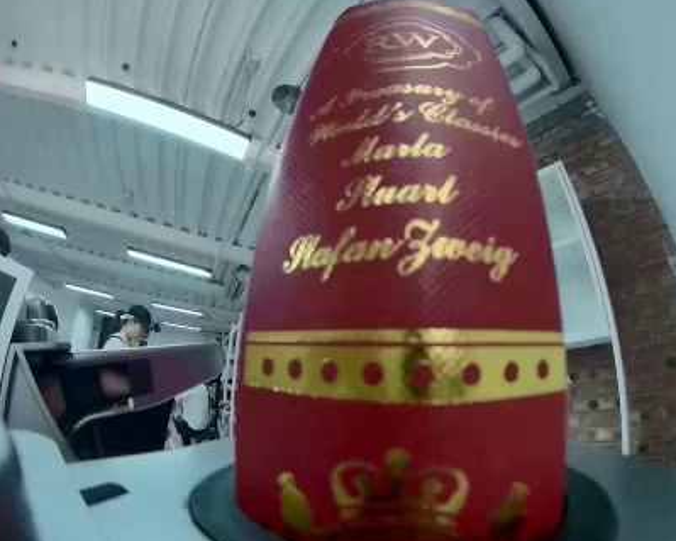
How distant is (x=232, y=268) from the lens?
157.53 inches

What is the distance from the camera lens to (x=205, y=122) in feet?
4.774

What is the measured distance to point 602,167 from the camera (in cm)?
73.6

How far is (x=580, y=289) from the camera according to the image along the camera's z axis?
2.257ft

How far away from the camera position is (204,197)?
265.2 centimetres

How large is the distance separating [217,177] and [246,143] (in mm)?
960

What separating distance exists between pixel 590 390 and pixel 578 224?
24.68 inches

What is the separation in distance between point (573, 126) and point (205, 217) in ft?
11.272

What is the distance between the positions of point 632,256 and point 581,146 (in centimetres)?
62.1

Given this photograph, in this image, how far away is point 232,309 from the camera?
4952 mm

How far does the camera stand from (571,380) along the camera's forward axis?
2.181 feet

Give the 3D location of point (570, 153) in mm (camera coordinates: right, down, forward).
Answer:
(1086, -620, 889)

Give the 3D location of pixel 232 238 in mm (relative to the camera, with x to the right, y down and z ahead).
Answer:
(-1360, -424, 3333)

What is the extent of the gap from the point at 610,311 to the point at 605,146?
0.878 metres

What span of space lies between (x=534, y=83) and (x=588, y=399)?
146.0 cm

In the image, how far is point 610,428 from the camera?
47.5 cm

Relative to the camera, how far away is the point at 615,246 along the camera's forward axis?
0.640 metres

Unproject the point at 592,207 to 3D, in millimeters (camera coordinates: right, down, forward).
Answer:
(1054, -308, 756)
